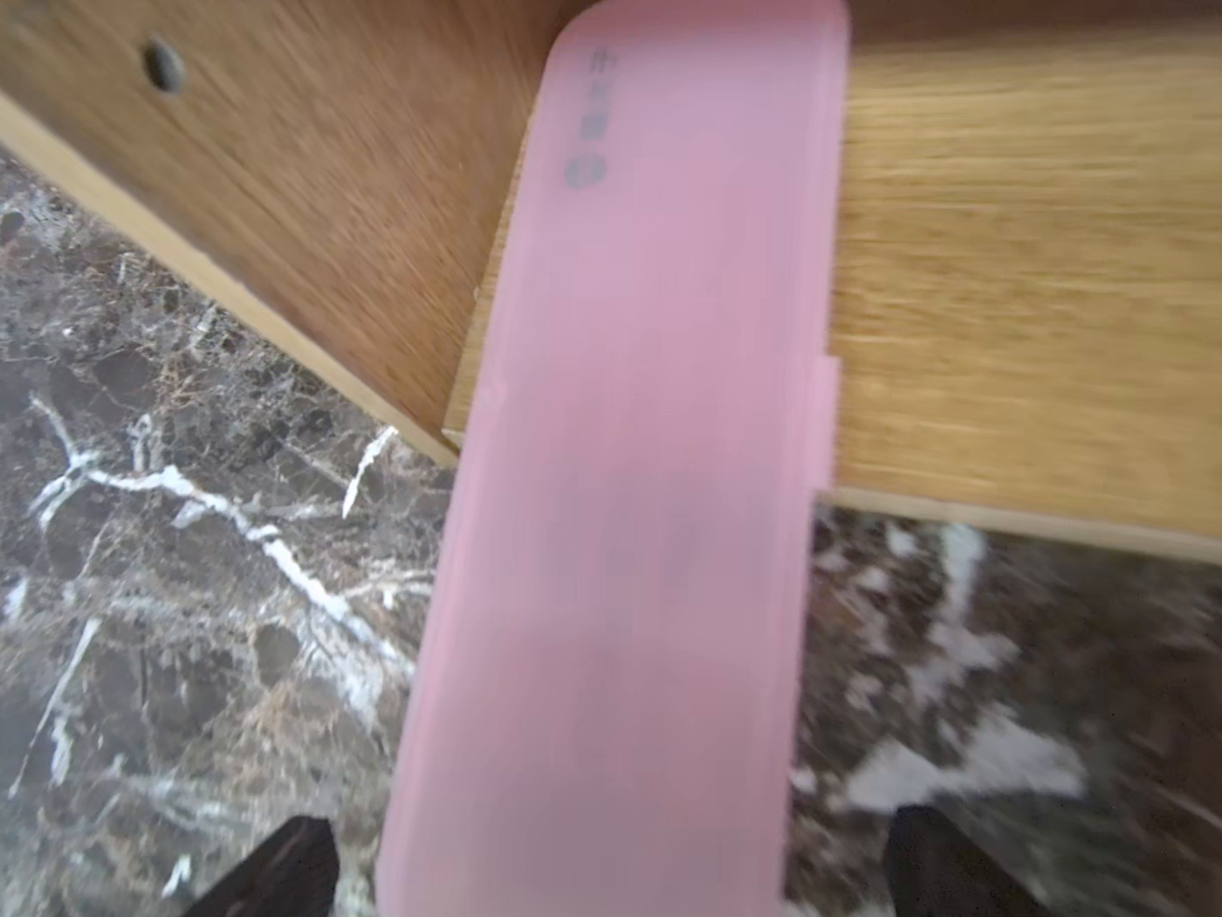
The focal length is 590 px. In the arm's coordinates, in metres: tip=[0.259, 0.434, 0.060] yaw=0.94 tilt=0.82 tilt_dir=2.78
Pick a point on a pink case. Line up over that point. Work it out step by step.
Pink case: at (580, 861)
Where the gripper would land: (616, 841)
Offset right in the picture ≈ -0.006 m
Offset up in the picture ≈ -0.003 m
Picture right, in the arm's axes = (cos(yaw), sin(yaw)) = (cos(0.94), sin(0.94)) = (0.590, 0.808)
Picture up, in the arm's axes = (-sin(yaw), cos(yaw)) = (-0.808, 0.590)
Move = offset right × picture right + offset up × picture up = -0.006 × (0.590, 0.808) + (-0.003) × (-0.808, 0.590) = (-0.001, -0.007) m
Target = tip + move = (0.259, 0.434) + (-0.001, -0.007) = (0.258, 0.427) m
Length of the move = √((-0.001)² + (-0.007)²) = 0.007 m
Lined up already (within 0.02 m)? 0.007 < 0.02, so yes
